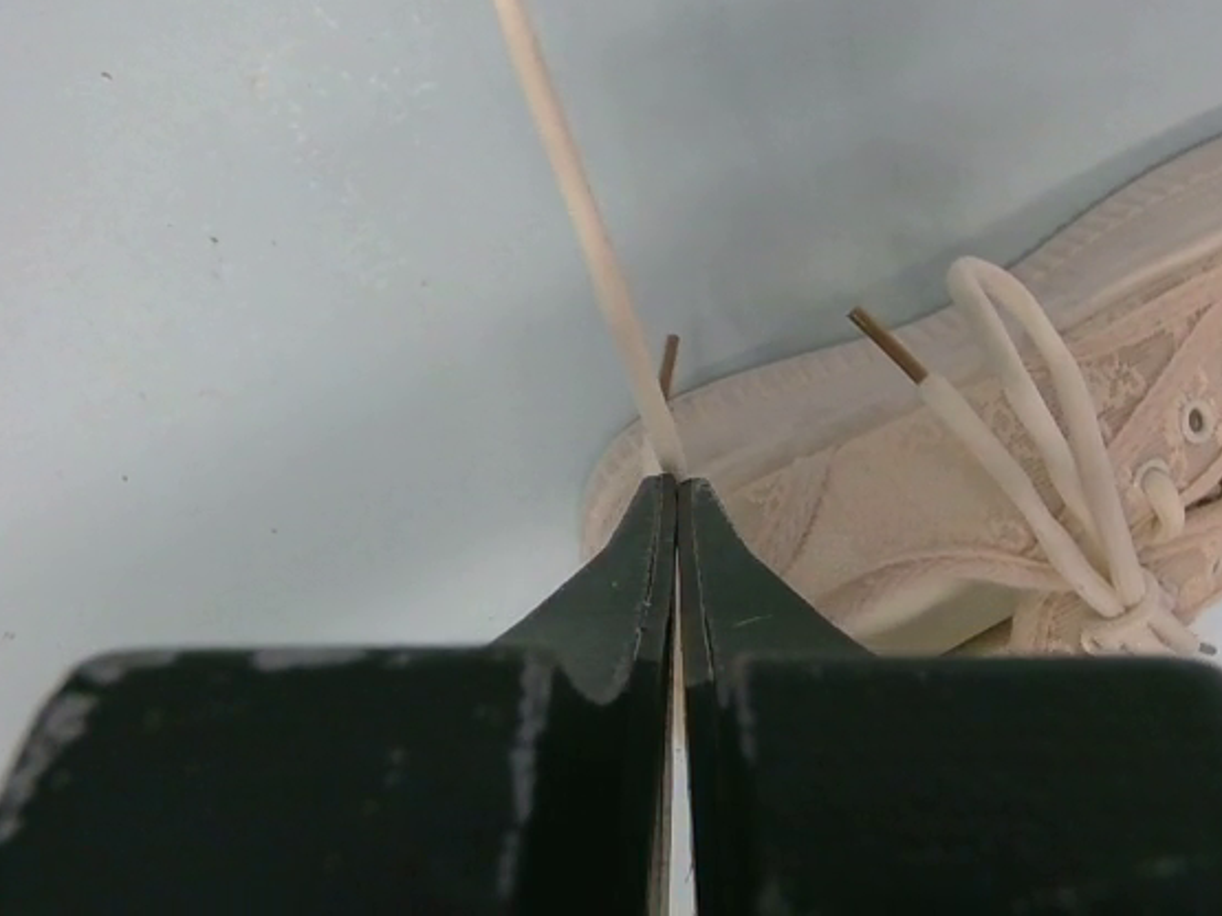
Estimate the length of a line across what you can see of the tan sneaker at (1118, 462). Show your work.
Actual size ~ 8.8 cm
Edges: (1022, 262), (1193, 617)
Apparent size = sqrt((1193 - 1022)**2 + (617 - 262)**2) = 394 px
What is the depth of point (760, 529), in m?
0.168
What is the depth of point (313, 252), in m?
0.196
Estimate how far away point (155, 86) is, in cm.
18.1
